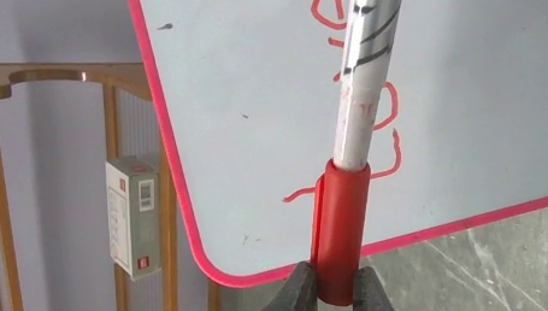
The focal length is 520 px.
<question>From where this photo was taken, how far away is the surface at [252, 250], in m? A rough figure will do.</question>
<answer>0.28 meters.</answer>
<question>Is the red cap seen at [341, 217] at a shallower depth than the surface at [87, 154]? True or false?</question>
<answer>True.</answer>
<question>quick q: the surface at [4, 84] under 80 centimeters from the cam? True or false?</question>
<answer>True.</answer>
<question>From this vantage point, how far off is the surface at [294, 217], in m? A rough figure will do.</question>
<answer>0.28 meters.</answer>
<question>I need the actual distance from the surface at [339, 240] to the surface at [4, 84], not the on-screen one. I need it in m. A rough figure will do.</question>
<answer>0.42 meters.</answer>
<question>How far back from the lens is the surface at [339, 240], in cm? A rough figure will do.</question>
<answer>13 centimeters.</answer>
